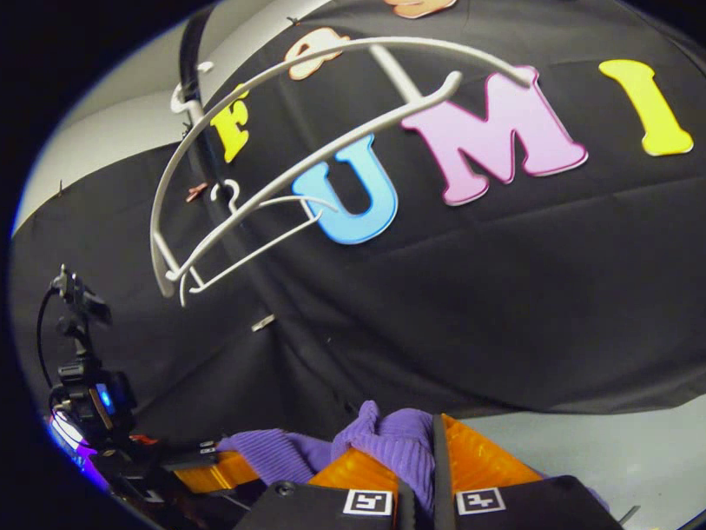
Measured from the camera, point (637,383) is 40.5 cm away.
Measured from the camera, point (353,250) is 76.9 cm away.
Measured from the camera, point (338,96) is 63.2 cm away.
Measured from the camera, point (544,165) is 42.7 cm away.
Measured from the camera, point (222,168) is 99.3 cm away.
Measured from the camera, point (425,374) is 81.9 cm away.
